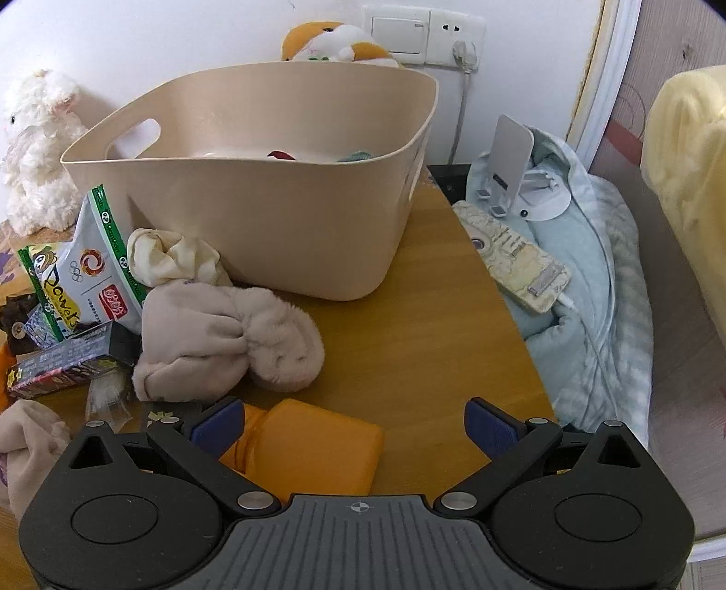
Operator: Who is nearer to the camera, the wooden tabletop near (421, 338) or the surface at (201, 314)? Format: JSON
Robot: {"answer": "surface at (201, 314)"}
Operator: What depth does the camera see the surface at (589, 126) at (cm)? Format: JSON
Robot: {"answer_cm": 45.3}
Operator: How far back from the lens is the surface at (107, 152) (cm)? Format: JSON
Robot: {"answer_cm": 24.1}
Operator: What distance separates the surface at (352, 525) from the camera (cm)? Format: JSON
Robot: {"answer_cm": 4.8}
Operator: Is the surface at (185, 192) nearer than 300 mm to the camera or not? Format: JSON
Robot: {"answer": true}
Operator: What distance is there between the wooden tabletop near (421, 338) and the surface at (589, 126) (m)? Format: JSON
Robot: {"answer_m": 0.539}
